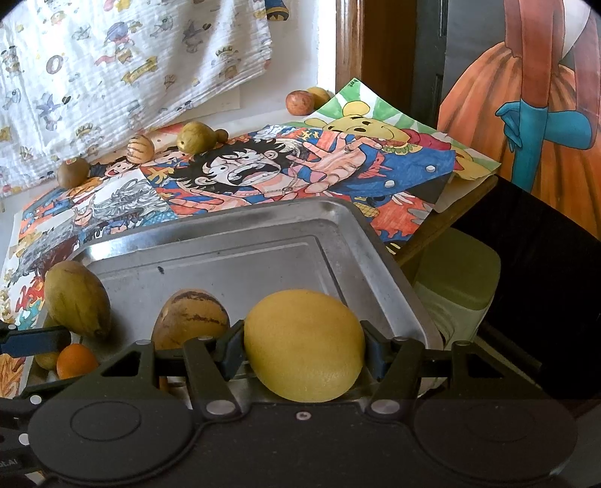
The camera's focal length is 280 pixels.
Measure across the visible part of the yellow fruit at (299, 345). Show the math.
Physical span ≈ 5.1 cm
Opposite edges: (244, 345), (364, 345)
Span in the image = 364 − 244 = 120 px
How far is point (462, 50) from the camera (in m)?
0.466
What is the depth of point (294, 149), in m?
0.406
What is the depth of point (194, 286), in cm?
21.1
